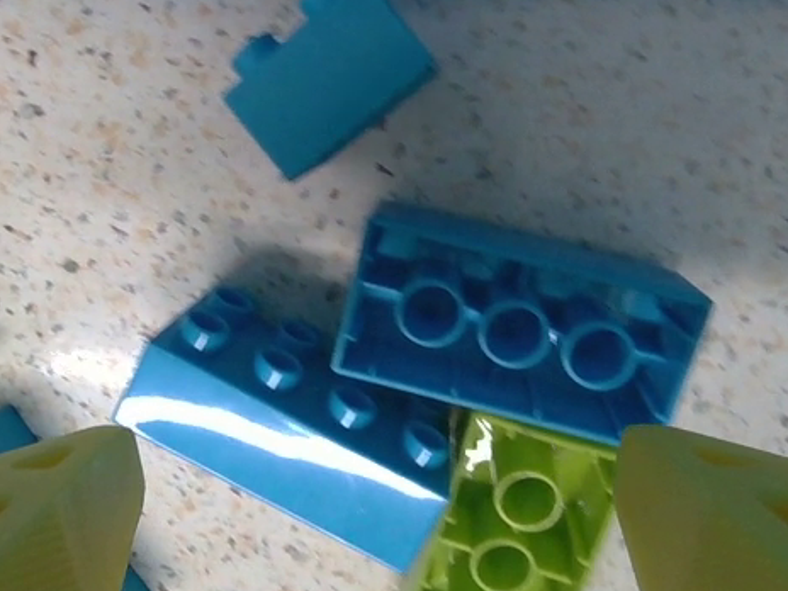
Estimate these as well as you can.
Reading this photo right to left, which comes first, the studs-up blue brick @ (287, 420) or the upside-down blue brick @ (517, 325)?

the upside-down blue brick

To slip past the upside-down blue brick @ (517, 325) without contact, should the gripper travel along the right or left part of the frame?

left

